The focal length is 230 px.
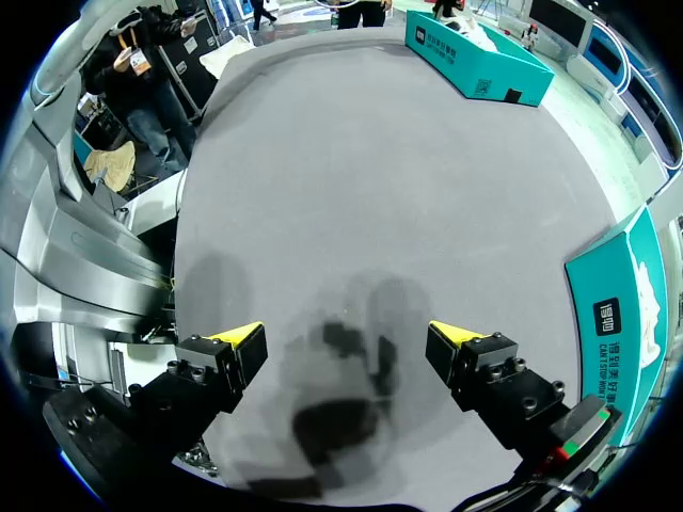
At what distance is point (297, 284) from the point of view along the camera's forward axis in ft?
0.875

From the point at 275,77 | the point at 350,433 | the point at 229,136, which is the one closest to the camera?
the point at 350,433

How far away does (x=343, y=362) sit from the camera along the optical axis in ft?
0.758

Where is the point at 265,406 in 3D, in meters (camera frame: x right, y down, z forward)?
(-0.100, 0.199, 0.213)

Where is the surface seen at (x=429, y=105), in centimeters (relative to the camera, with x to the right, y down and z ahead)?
(16.8, -28.4, 37.2)

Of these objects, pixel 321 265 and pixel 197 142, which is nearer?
pixel 321 265

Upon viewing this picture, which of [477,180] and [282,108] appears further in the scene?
[282,108]

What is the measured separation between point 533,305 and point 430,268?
172mm

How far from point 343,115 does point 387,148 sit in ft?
0.385

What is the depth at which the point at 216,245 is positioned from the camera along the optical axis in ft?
0.963

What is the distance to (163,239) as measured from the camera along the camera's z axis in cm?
61.6

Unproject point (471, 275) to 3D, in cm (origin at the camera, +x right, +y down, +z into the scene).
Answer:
(15.8, 3.8, 25.4)

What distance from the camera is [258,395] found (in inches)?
8.61

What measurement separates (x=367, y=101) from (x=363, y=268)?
33.0cm

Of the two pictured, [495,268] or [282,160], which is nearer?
[495,268]

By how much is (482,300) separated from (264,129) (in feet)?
1.501

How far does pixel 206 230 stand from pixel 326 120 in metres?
0.281

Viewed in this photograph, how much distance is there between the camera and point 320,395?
0.715ft

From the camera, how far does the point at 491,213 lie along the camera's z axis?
0.281 meters

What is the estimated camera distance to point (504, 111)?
36.6 centimetres

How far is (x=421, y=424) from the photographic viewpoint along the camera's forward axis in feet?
0.638

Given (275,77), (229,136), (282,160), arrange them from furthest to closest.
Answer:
(275,77) > (229,136) > (282,160)

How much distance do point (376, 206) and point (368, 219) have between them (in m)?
0.022
